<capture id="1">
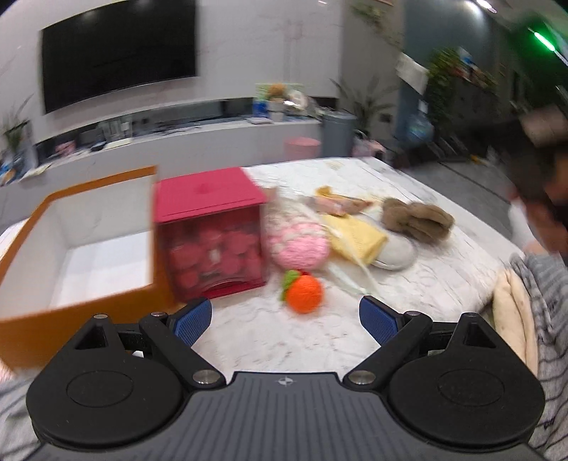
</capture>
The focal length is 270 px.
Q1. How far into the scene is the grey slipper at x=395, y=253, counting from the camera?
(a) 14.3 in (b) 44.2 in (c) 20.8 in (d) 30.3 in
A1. a

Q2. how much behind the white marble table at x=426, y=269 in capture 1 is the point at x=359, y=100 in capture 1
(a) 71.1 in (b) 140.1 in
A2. a

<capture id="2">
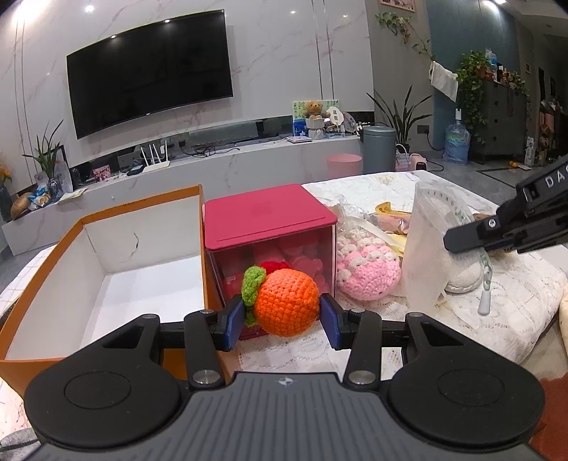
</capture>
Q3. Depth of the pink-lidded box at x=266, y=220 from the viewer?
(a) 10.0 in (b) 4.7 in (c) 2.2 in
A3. a

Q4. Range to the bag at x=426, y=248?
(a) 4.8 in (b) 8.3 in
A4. b

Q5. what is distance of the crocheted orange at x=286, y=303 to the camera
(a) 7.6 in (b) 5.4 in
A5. b

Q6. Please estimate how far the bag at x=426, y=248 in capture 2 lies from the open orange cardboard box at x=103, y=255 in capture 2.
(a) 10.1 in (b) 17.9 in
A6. b

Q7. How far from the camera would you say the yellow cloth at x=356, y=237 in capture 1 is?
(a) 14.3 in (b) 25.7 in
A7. a

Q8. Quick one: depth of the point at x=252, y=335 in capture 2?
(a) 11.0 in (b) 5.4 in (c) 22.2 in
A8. a

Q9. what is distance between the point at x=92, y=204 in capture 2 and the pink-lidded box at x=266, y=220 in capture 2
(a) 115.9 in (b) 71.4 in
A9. b

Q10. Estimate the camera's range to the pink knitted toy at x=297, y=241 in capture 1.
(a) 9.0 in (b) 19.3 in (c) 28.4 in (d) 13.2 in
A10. d

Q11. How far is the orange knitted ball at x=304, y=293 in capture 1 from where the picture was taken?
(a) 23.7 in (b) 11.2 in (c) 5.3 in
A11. b

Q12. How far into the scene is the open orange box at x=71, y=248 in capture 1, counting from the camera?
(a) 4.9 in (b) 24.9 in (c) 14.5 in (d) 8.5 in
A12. c

